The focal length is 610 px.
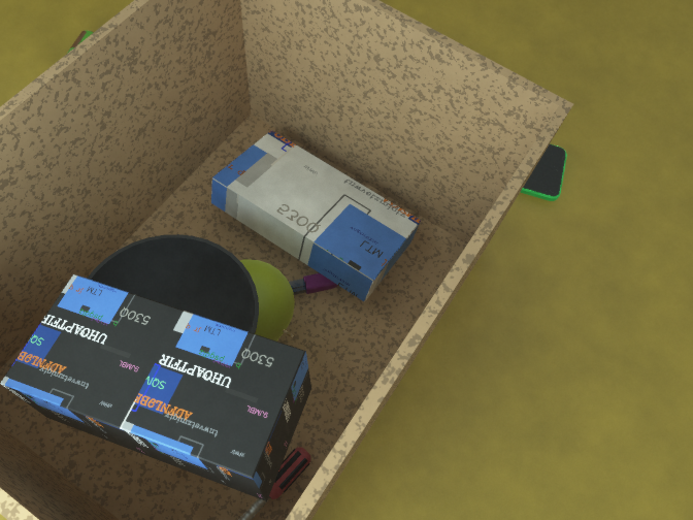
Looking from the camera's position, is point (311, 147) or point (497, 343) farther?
point (311, 147)

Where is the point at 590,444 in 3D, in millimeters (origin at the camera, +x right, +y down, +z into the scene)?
(216, 163, 544)

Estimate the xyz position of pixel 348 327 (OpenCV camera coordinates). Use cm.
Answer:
(0.1, 6.3, 57.1)

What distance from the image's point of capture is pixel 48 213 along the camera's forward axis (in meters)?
0.472

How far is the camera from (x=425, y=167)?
0.566 meters

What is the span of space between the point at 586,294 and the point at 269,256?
1.037 ft

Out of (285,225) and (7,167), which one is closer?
(7,167)

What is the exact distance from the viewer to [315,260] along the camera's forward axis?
0.562 m

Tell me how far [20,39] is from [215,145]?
0.274 metres

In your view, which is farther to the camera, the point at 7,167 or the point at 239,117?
the point at 239,117

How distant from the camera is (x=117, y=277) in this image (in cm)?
47.5

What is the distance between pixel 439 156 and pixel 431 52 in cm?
10.8

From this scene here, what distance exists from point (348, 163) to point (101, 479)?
0.370 m

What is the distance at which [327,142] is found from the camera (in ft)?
2.064

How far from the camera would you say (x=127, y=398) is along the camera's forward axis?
339mm

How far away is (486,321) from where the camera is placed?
23.17 inches

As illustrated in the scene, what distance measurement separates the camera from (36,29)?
0.706 m
